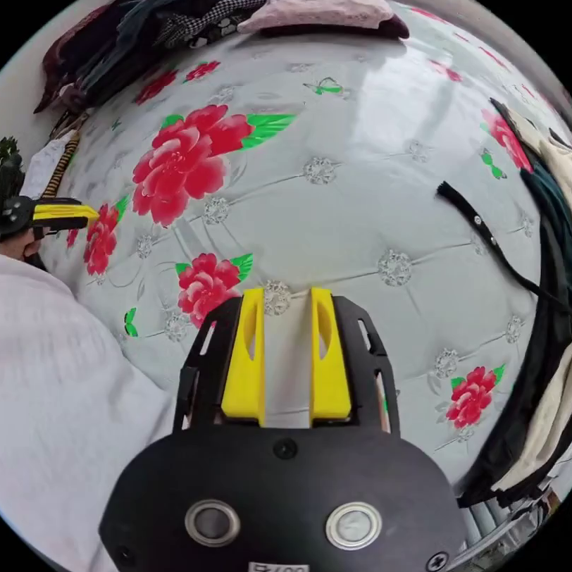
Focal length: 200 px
### Estimate, in the real 3D scene, the distance from the surface at (327, 238) to the surface at (111, 282). Measure in centimetres.
29.0 cm

### ok so the surface at (353, 465) and the surface at (393, 284), which one is further away from the camera in this shot
the surface at (393, 284)

### What's the z-distance of the surface at (111, 282) from the camera? Measure in centimetres.
21.4 cm

### As seen in the photo, which lies farther from the camera: the surface at (342, 291) or the surface at (120, 338)?
the surface at (120, 338)

### The surface at (330, 134) is how far from the camera? Measure in centimetres.
17.4 cm

### I'd like the distance from the camera to the surface at (327, 238). Measure in centimetres.
17.2 cm

